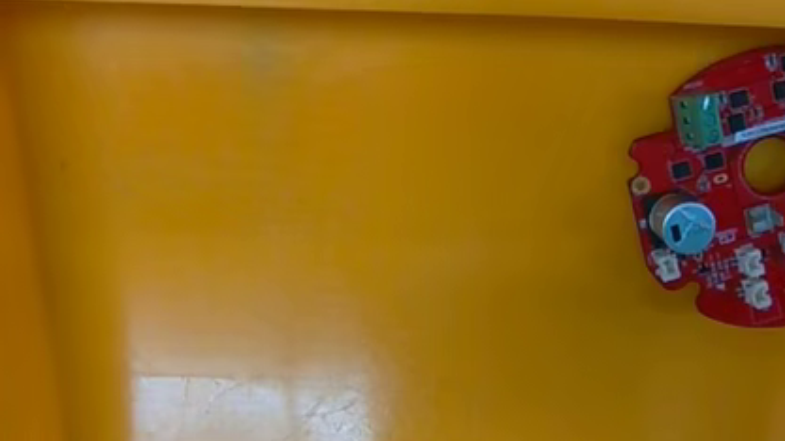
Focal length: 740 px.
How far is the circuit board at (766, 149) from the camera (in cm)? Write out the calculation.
Physical size ≈ 9.0 cm
Opposite edges: (766, 49), (766, 326)
Size in the image = 326 - 49 = 277 px
Depth = focal length × physical size / size in the image = 740 × 9.0 / 277 = 24.0 cm
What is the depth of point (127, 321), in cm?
25.5
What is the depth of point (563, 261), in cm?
25.0
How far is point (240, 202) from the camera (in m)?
0.241
